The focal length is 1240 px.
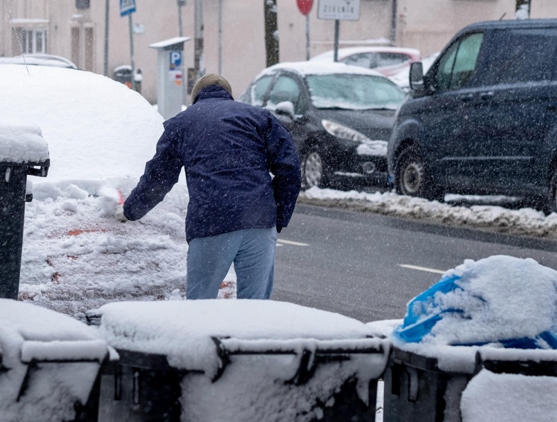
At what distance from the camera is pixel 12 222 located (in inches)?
196

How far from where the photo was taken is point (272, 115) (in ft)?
18.6

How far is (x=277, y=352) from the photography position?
9.78 ft

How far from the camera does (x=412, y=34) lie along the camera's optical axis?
140 feet

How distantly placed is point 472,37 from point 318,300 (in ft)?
18.8

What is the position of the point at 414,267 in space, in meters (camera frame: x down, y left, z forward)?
(0.48, -1.15, 10.42)

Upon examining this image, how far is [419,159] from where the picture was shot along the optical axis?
14125 mm

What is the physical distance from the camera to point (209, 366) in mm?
2955

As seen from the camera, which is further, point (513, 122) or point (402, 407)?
point (513, 122)

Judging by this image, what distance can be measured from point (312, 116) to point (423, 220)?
277 cm

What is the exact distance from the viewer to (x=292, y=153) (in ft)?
17.9

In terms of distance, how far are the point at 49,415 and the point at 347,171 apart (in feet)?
42.3

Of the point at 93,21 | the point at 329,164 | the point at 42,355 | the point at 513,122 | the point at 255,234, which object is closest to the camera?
the point at 42,355

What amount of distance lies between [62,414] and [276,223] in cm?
269

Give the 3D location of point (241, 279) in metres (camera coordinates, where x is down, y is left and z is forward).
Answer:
(0.30, 0.16, 5.47)

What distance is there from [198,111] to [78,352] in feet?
9.03

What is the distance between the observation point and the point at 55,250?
554 cm

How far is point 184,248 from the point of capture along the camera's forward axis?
18.9ft

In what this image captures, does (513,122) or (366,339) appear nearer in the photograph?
(366,339)

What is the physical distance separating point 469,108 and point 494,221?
123 centimetres

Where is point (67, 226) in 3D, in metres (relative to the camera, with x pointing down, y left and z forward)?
(0.07, 0.96, 5.63)

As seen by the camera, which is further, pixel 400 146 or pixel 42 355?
pixel 400 146

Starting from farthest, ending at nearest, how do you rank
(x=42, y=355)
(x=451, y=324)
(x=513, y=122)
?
(x=513, y=122) → (x=451, y=324) → (x=42, y=355)
